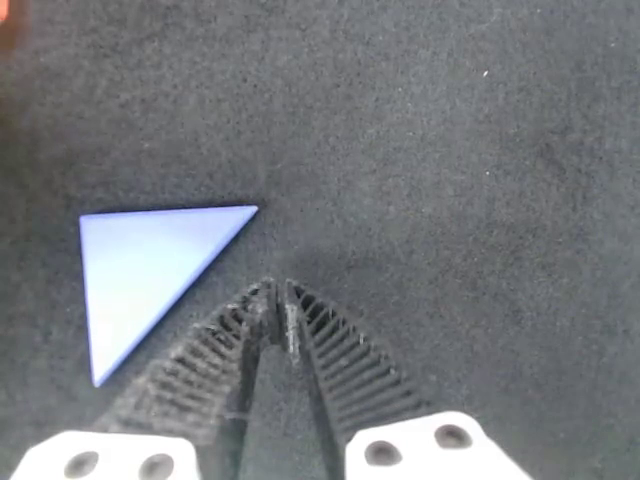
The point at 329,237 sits 14.4 centimeters from the camera.
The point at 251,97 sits 13.9 centimeters from the camera.
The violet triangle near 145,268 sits 13.0 centimeters from the camera.
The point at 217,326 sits 10.6 centimeters from the camera.
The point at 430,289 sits 15.0 centimeters from the camera.
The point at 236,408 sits 8.8 centimeters from the camera.
